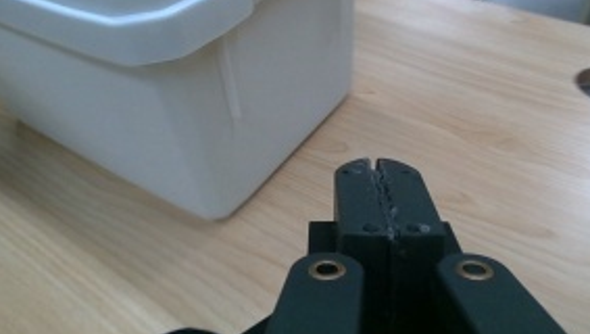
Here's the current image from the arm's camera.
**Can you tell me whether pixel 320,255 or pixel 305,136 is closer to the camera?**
That's pixel 320,255.

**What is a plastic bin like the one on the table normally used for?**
It is normally used for storing or carrying things.

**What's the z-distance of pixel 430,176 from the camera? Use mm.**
I'd say 276 millimeters.

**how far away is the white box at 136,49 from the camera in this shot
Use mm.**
I'd say 176 millimeters.

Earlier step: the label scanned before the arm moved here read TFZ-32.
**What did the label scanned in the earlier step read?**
It read TFZ-32.

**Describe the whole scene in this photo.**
A white plastic container with a rounded rim sits on a light wood-grain surface. In the foreground, a black gripper with its two fingers together points toward the scene.

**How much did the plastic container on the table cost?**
The photo doesn't show what the container cost, so I can't tell.

